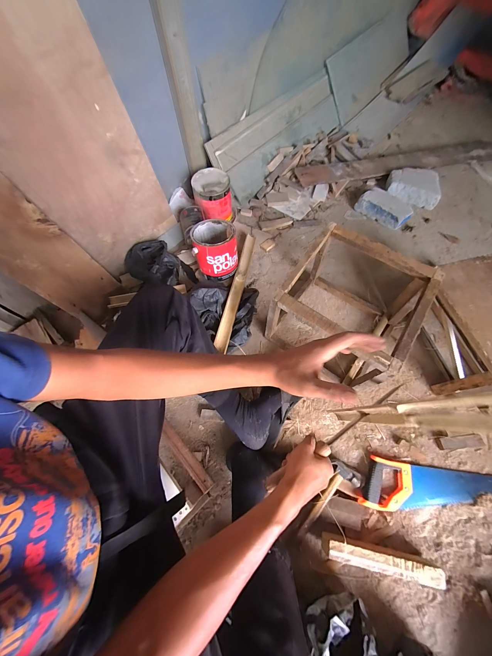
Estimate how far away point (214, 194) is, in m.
0.913
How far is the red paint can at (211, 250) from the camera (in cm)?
85.0
